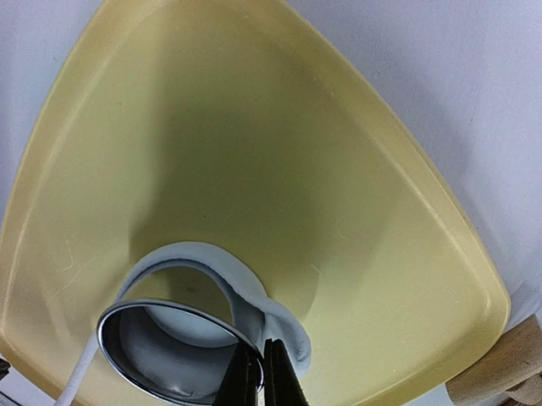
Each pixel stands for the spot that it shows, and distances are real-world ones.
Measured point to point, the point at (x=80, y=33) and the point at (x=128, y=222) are 7.5 cm apart.
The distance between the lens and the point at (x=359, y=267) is 10.4 cm.
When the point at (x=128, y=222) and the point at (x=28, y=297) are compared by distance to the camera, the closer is the point at (x=128, y=222).
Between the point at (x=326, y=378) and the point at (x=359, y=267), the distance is 7.3 cm.
